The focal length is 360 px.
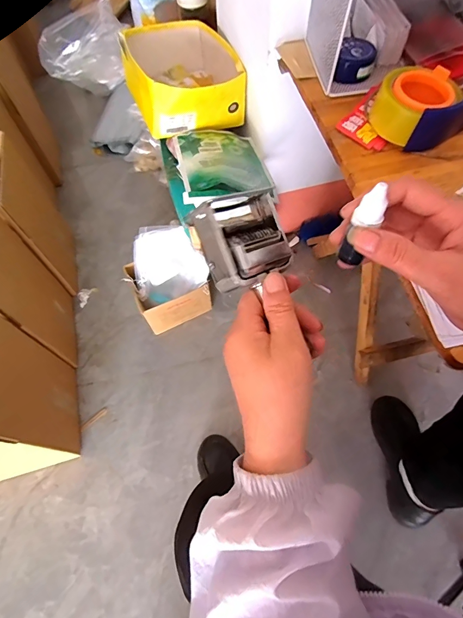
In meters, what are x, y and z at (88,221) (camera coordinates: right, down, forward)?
(-0.450, -0.275, 1.130)

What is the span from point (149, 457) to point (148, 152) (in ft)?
2.972

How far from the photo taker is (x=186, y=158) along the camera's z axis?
74.5cm

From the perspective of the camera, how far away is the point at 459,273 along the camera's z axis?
0.742 ft

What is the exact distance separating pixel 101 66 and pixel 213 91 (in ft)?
2.756

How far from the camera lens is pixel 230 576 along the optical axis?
24.3 cm

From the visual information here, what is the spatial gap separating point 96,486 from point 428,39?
1006mm

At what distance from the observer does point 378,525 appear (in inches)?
29.08

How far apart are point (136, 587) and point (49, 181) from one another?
1.097 metres

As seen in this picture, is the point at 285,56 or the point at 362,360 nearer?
the point at 285,56

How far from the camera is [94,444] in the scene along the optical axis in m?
0.829

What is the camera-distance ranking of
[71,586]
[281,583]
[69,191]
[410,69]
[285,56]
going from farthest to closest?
[69,191]
[71,586]
[285,56]
[410,69]
[281,583]

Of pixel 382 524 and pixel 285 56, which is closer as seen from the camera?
pixel 285 56

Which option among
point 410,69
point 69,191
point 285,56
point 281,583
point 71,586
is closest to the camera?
point 281,583

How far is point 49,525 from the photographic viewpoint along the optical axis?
780mm

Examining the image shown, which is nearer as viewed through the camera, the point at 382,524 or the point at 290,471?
the point at 290,471

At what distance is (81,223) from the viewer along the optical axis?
3.688 feet

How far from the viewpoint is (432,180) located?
0.455 metres

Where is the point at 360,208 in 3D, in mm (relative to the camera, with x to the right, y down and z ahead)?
(88, -69, 247)

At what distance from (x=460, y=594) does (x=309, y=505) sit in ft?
2.463

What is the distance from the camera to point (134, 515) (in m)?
0.782

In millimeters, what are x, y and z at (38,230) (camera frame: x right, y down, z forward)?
(-442, -179, 819)

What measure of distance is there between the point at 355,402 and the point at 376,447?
104 mm
